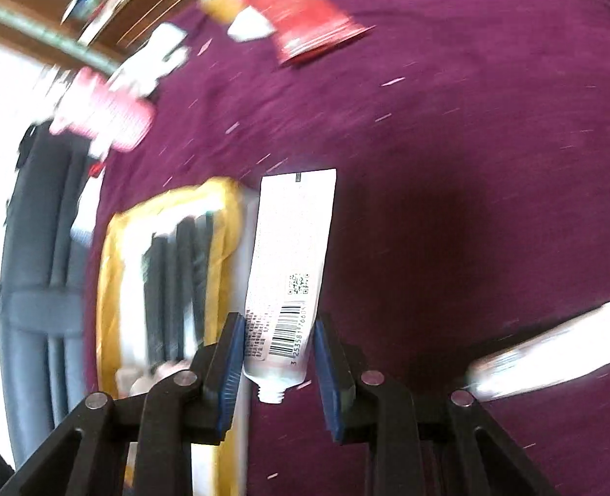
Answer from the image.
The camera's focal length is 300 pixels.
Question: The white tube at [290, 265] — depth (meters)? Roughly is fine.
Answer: That's 0.12 m.

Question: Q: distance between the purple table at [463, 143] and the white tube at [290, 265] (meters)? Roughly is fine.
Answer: The distance is about 0.14 m.

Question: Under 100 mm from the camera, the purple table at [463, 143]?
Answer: No

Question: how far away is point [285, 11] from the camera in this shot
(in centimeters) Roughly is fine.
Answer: Its depth is about 23 cm.

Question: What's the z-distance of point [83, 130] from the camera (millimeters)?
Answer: The depth is 314 mm.

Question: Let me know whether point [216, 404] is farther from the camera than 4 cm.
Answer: Yes

